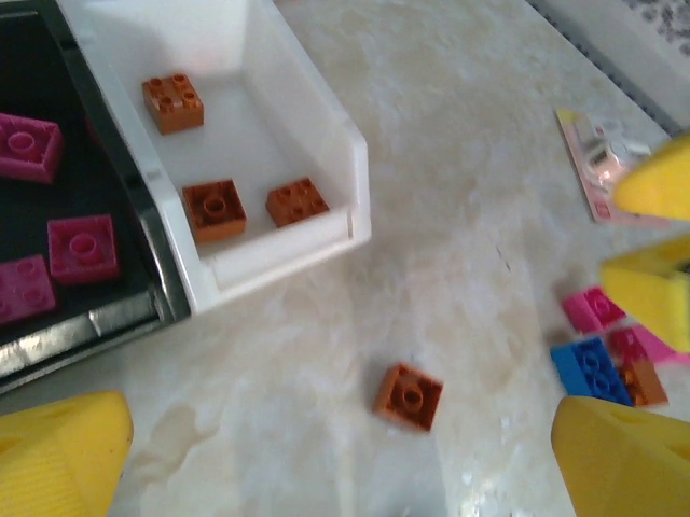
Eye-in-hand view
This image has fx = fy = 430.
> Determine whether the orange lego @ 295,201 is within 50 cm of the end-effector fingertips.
yes
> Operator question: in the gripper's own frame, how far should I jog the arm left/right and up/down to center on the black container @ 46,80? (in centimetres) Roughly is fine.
The gripper should go 18 cm to the left and 6 cm up.
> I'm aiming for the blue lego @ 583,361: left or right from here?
Right, I think.
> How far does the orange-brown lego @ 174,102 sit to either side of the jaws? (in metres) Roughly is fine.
Just about 0.11 m to the left.
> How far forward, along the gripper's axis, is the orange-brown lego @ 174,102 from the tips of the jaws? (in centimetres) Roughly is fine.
Roughly 24 cm.
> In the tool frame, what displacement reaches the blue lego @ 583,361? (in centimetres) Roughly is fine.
Using the gripper's own axes, the move from the fingertips to the blue lego @ 583,361 is 17 cm to the right, 12 cm down and 17 cm forward.
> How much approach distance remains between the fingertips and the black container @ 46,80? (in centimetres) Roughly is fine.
Around 20 cm forward.
